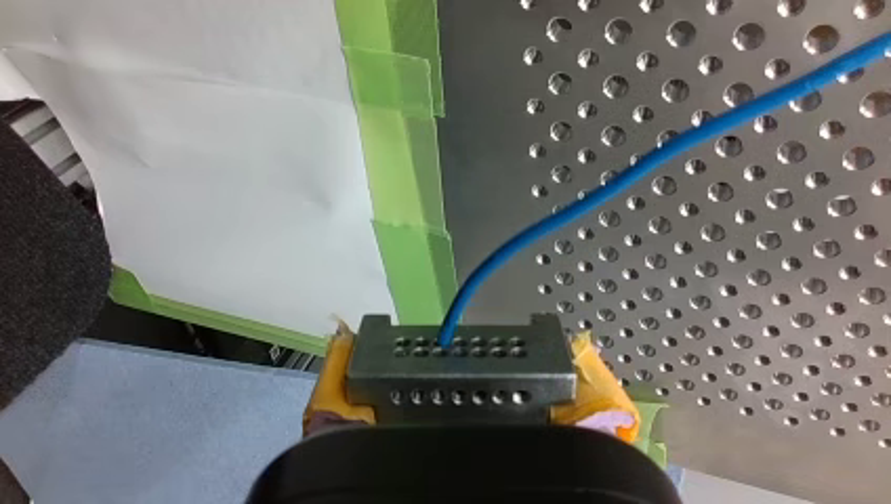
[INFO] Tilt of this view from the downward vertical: 49°
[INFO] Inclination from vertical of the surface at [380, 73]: 89°
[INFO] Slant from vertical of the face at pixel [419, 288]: 89°
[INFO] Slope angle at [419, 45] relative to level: 0°
